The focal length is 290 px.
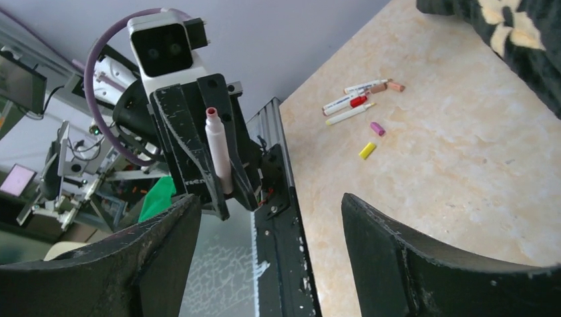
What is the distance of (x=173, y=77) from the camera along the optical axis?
24.5 cm

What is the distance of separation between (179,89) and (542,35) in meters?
0.327

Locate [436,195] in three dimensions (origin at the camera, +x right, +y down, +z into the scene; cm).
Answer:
(20.6, 4.9, 37.9)

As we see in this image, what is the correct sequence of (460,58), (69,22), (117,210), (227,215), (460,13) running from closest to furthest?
(227,215), (460,13), (460,58), (69,22), (117,210)

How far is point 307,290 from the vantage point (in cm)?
45.3

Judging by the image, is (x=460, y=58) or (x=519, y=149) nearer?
(x=519, y=149)

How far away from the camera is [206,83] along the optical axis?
226 millimetres

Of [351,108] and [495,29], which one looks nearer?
[495,29]

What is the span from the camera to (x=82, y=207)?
2996 mm

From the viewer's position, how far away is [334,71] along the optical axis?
70.7 cm

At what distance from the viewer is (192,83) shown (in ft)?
0.761

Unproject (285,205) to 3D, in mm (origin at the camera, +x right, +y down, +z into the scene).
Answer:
(10, 94, 582)

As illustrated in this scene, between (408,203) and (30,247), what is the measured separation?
508.8 centimetres

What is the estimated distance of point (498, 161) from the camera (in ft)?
1.129

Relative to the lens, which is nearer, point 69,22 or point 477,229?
point 477,229

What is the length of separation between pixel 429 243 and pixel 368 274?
0.096ft

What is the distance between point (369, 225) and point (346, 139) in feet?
1.530

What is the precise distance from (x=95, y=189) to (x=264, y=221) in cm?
265.3

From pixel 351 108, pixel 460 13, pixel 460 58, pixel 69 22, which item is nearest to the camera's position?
pixel 460 13

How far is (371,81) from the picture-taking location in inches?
22.39

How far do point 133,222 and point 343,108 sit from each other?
3.410 m

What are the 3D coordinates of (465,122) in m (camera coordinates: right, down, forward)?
(0.256, -0.050, 0.398)

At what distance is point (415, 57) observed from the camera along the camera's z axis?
1.731 ft
